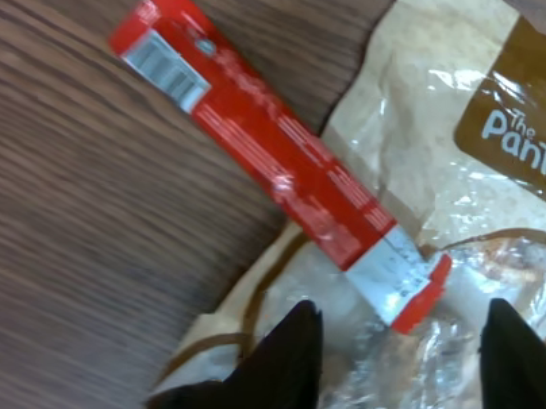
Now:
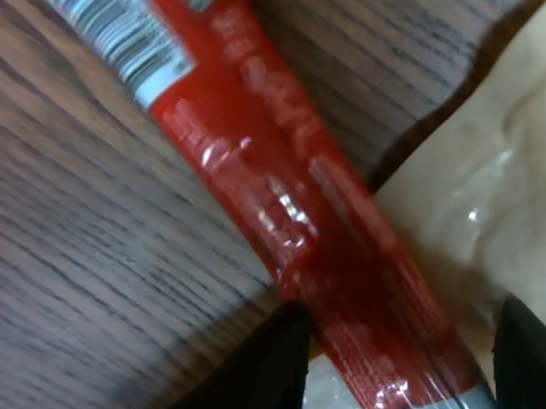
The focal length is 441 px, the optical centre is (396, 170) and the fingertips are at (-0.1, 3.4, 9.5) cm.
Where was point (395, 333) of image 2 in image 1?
[343, 208]
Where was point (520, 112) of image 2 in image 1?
[385, 75]
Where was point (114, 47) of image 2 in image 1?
[166, 82]
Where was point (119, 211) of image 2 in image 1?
[179, 178]
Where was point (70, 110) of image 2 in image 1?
[146, 123]
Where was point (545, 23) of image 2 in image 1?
[388, 25]
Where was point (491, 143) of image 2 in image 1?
[375, 96]
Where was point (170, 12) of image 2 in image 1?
[193, 60]
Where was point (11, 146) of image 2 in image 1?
[115, 149]
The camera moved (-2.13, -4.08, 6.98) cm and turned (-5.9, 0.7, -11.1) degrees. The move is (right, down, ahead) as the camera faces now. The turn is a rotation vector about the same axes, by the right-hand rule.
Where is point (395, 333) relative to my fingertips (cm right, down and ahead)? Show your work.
In image 1: (343, 208)
Lens distortion: small
Corrected for the turn = (343, 208) rotated by (5.9, -0.7, 11.1) degrees = (336, 151)
Shift in y = 151 - 333 = -182 px
Pixels from centre = 151 - 170 = -19 px
Depth = (focal length * move down - pixels from centre * move ahead) / shift = (441 * (-4.08) - (-19) * 6.98) / (-182) = (-1799.28 - (-132.62)) / (-182) = -1666.66 / (-182) = 9.2 cm
Right of the camera = (x - centre x) * depth / focal length = (395 - 396) * 9.2 / 441 = 0.0 cm
Down from the camera = (y - centre y) * depth / focal length = (333 - 170) * 9.2 / 441 = 3.4 cm
Offset = (right, down, depth) - fingertips = (0.0, 3.4, 9.2) - (-0.1, 3.4, 9.5) = (0.1, 0.0, -0.3) cm
Between the fingers? yes
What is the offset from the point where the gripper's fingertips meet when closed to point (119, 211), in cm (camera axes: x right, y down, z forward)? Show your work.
In image 1: (179, 178)
Lens distortion: small
Corrected for the turn = (179, 178) rotated by (5.9, -0.7, 11.1) degrees = (177, 90)
Shift in y = 90 - 211 = -121 px
Pixels from centre = 90 - 170 = -80 px
Depth = (focal length * move down - pixels from centre * move ahead) / shift = (441 * (-4.08) - (-80) * 6.98) / (-121) = (-1799.28 - (-558.4)) / (-121) = -1240.88 / (-121) = 10.3 cm
Right of the camera = (x - centre x) * depth / focal length = (119 - 396) * 10.3 / 441 = -6.5 cm
Down from the camera = (y - centre y) * depth / focal length = (211 - 170) * 10.3 / 441 = 1.0 cm
Offset = (right, down, depth) - fingertips = (-6.5, 1.0, 10.3) - (-0.1, 3.4, 9.5) = (-6.4, -2.4, 0.8) cm
Between the fingers? no
